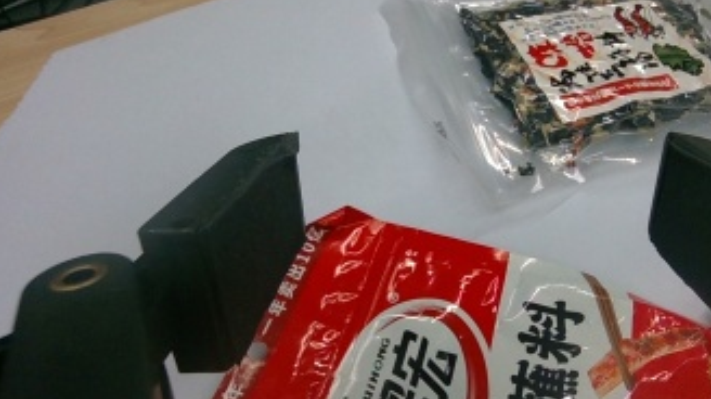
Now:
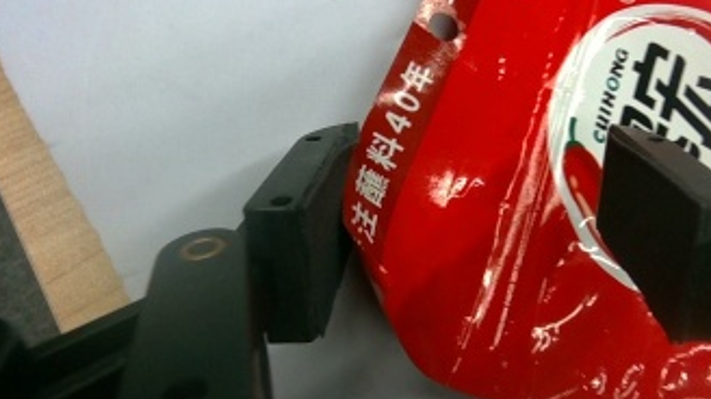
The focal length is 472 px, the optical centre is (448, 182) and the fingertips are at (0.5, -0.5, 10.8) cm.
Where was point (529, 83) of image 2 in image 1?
[318, 376]
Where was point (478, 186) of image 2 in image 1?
out of view
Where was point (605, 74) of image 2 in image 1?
[373, 359]
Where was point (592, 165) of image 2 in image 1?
out of view
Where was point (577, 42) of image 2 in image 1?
[355, 338]
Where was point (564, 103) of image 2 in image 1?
[341, 386]
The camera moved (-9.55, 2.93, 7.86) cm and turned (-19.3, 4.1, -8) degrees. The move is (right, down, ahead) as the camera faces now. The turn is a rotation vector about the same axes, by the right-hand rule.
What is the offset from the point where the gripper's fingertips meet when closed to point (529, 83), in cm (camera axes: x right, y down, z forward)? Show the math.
Match in image 1: (318, 376)
Lens distortion: small
Corrected for the turn = (318, 376) rotated by (19.3, -4.1, 8) degrees = (277, 189)
Disparity in x = 277 - 529 = -252 px
Pixels from centre = 277 - 448 = -171 px
Depth = (focal length * move right - pixels from centre * move ahead) / disparity = (472 * (-9.55) - (-171) * 7.86) / (-252) = (-4507.6 - (-1344.06)) / (-252) = -3163.54 / (-252) = 12.6 cm
Right of the camera = (x - centre x) * depth / focal length = (529 - 448) * 12.6 / 472 = 2.2 cm
Down from the camera = (y - centre y) * depth / focal length = (83 - 182) * 12.6 / 472 = -2.6 cm
From the fingertips = (right, down, depth) - fingertips = (2.2, -2.6, 12.6) - (0.5, -0.5, 10.8) = (1.7, -2.1, 1.8) cm
Between the fingers? no
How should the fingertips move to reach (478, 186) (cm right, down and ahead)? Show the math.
Match in image 1: out of view, so can't triangulate
Estimated depth ~ 11.2 cm
Right of the camera = (x - centre x) * depth / focal length = (478 - 448) * 11.2 / 472 = 0.7 cm
Down from the camera = (y - centre y) * depth / focal length = (186 - 182) * 11.2 / 472 = 0.1 cm
From the fingertips = (right, down, depth) - fingertips = (0.7, 0.1, 11.2) - (0.5, -0.5, 10.8) = (0.2, 0.6, 0.4) cm
Between the fingers? yes
